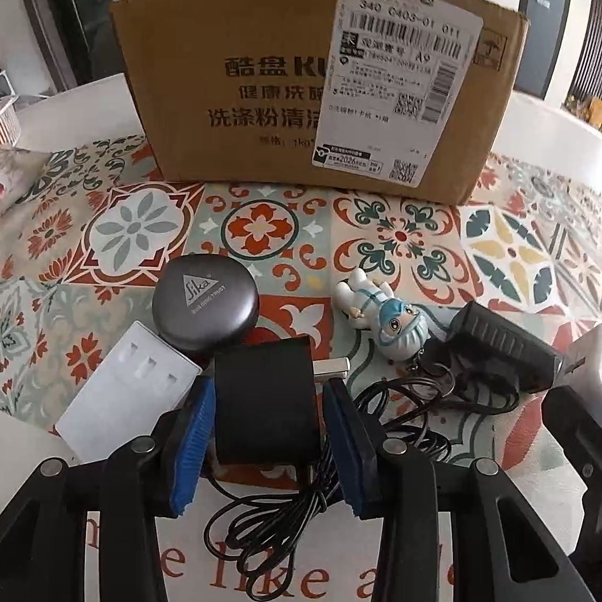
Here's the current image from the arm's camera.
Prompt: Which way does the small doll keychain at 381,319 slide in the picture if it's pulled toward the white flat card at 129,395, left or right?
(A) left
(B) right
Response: (A)

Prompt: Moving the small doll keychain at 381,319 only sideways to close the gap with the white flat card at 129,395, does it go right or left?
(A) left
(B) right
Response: (A)

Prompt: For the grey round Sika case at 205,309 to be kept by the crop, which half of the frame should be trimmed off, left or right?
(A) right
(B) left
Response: (A)

